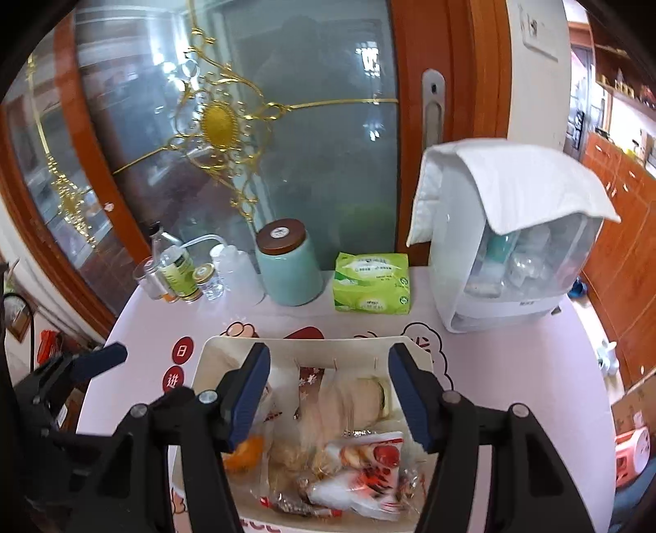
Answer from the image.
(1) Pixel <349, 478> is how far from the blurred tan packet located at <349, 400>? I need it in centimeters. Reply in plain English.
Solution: The straight-line distance between the blurred tan packet located at <349, 400> and pixel <349, 478> is 12.3 cm.
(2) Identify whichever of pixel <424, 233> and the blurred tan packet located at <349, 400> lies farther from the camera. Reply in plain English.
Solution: Of the pair pixel <424, 233> and the blurred tan packet located at <349, 400>, the one farther out is pixel <424, 233>.
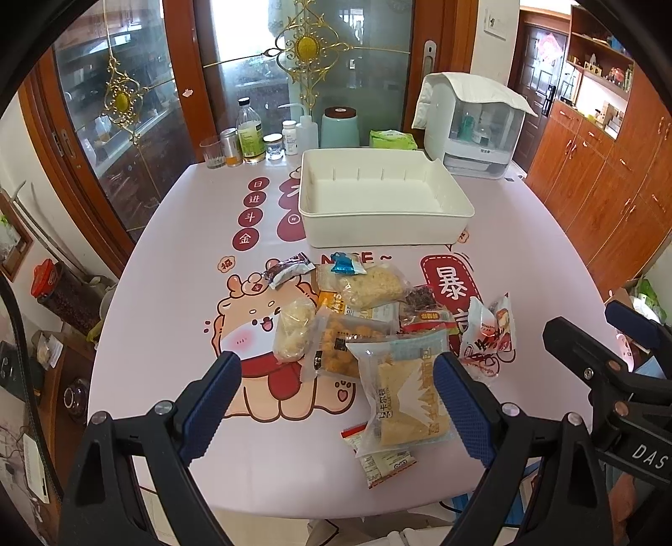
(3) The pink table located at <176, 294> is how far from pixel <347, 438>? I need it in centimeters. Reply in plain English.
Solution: The straight-line distance between pixel <347, 438> and the pink table located at <176, 294> is 36.8 cm.
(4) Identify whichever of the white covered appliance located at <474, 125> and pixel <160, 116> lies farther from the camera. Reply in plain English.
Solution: Of the pair the white covered appliance located at <474, 125> and pixel <160, 116>, the one farther out is pixel <160, 116>.
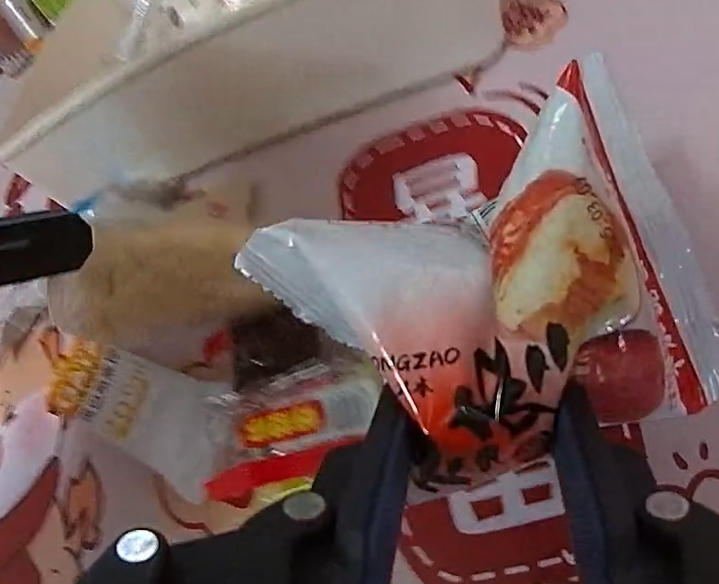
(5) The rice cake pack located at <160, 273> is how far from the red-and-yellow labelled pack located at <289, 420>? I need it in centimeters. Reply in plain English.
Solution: The straight-line distance between the red-and-yellow labelled pack located at <289, 420> and the rice cake pack located at <160, 273> is 7.9 cm.
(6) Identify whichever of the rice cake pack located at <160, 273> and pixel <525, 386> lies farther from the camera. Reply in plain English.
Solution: Of the pair the rice cake pack located at <160, 273> and pixel <525, 386>, the one farther out is the rice cake pack located at <160, 273>.
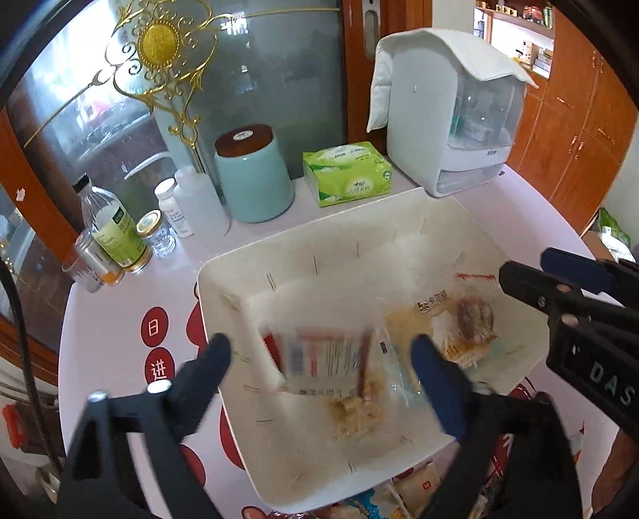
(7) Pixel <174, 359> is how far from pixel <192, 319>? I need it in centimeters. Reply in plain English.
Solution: The straight-line distance between pixel <192, 319> and pixel <174, 359> is 5.9 cm.
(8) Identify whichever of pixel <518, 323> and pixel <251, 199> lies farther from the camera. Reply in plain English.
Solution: Of the pair pixel <518, 323> and pixel <251, 199>, the one farther out is pixel <251, 199>.
